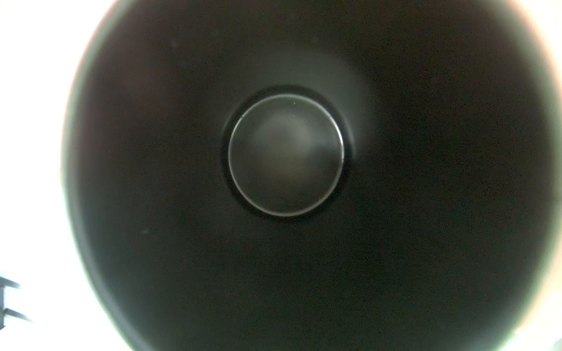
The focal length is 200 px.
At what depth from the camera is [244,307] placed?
0.064 metres

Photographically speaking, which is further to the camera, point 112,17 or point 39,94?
point 39,94

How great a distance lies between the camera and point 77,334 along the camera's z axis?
0.179 m

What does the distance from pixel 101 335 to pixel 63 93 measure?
0.636ft

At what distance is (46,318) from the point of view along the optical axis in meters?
0.180

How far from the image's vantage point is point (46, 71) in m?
0.137

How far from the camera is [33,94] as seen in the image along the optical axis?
0.140 meters

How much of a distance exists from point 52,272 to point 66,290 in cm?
1.9

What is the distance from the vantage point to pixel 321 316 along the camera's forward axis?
0.065 metres

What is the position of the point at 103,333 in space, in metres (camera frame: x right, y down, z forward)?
(-0.145, 0.133, 0.176)

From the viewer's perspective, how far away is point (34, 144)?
0.480 feet

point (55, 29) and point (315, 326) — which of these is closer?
point (315, 326)

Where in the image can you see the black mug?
[285,155]

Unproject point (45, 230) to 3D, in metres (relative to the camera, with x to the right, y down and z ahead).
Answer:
(-0.181, 0.042, 0.162)

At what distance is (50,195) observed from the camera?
6.09 inches

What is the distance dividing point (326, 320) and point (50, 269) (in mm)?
232

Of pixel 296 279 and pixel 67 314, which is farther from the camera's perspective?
pixel 67 314
